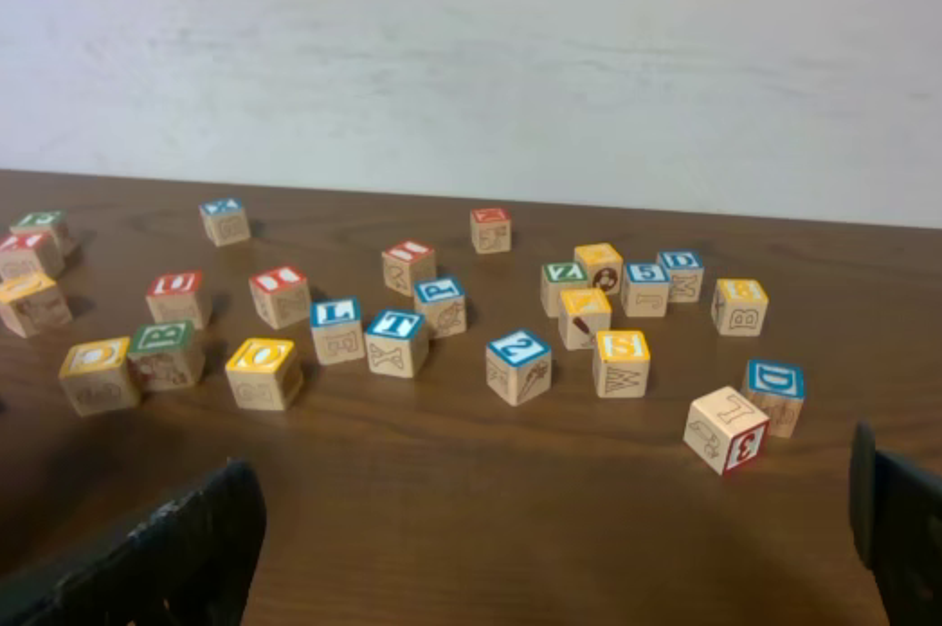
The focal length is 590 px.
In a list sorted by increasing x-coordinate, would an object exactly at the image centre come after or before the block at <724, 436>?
Before.
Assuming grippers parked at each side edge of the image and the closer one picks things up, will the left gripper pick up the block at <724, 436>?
No.
